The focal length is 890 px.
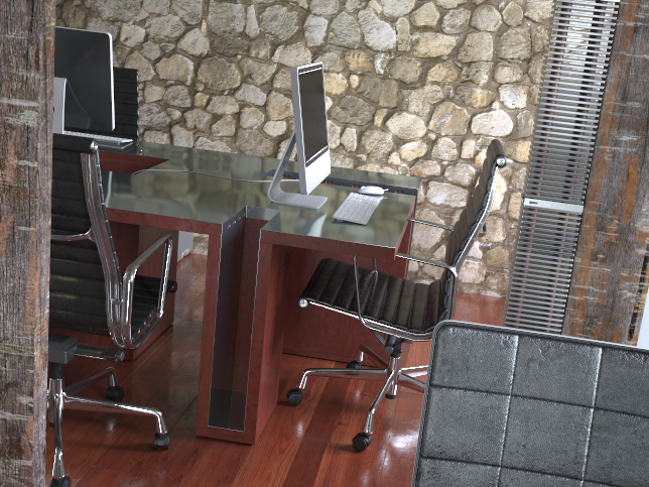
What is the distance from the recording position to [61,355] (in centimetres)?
271

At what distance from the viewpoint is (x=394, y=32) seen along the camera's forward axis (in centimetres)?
461

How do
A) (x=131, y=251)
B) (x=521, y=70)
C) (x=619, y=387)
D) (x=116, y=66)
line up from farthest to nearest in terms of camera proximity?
1. (x=116, y=66)
2. (x=521, y=70)
3. (x=131, y=251)
4. (x=619, y=387)

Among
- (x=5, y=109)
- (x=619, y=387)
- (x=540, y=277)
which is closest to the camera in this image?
(x=619, y=387)

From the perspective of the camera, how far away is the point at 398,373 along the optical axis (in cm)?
323

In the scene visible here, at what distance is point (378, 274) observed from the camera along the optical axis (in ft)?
11.2

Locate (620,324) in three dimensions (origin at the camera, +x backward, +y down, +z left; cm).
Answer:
(-177, 16, -59)

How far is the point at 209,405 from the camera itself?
9.63 ft

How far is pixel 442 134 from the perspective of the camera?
184 inches

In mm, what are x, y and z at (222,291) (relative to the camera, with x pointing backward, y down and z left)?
(-2891, 156, 329)

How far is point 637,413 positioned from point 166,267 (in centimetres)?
169

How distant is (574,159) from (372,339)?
205cm

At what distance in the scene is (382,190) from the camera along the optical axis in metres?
3.47

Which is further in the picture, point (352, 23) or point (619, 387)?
point (352, 23)

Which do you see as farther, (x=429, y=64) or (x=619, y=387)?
(x=429, y=64)

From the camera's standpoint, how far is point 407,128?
4.71 m

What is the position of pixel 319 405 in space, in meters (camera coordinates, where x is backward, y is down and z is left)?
(-3.29, 0.60, 0.02)

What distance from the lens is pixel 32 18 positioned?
6.30 ft

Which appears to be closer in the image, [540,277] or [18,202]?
[540,277]

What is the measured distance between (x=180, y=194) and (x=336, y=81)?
1.81 metres

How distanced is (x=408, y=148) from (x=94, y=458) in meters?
2.55

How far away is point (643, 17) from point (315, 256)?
214 centimetres

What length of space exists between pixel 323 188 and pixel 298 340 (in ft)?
2.19
